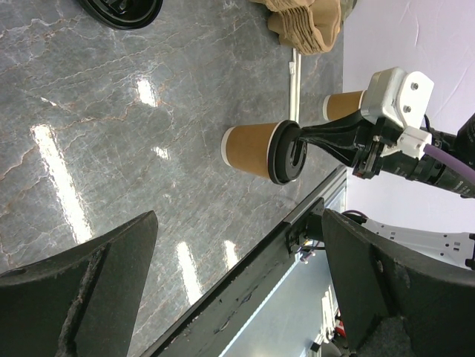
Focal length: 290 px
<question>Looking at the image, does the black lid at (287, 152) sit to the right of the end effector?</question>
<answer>Yes</answer>
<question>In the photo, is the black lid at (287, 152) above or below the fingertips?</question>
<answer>Above</answer>
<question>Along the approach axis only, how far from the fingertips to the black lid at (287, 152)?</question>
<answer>Roughly 181 mm</answer>
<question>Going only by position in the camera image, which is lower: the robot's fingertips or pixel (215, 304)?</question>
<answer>Pixel (215, 304)</answer>
